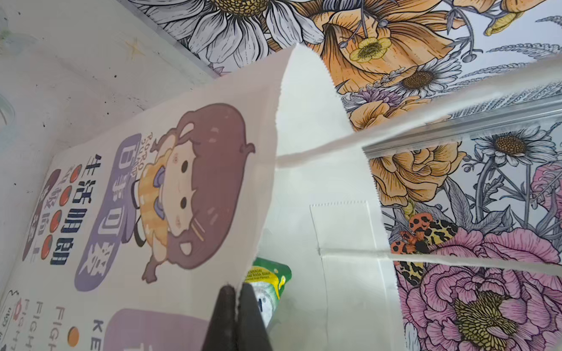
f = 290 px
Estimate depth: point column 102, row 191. About 181 millimetres from the camera.
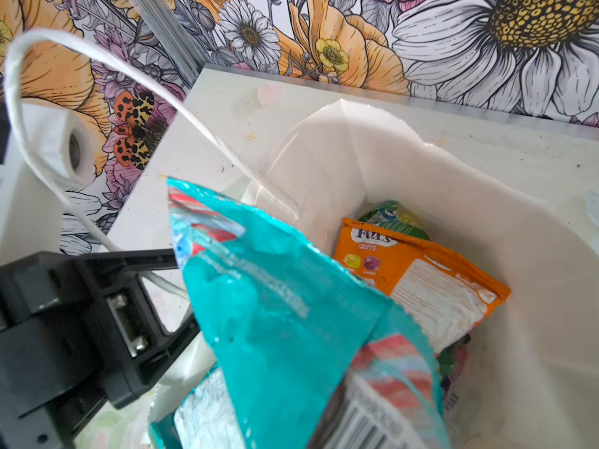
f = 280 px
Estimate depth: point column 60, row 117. About 146 millimetres from the camera.
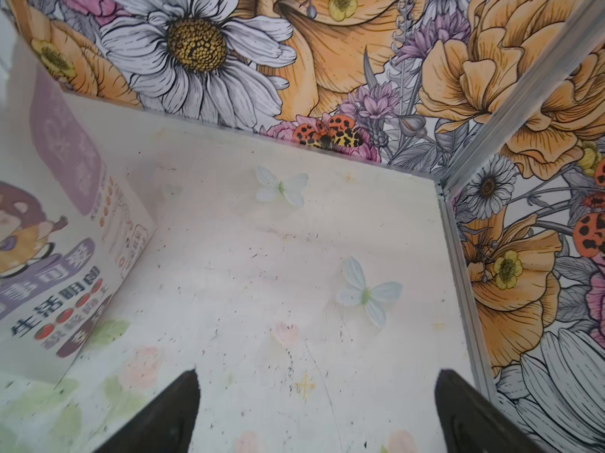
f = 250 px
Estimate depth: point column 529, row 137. About 429 millimetres from the camera.
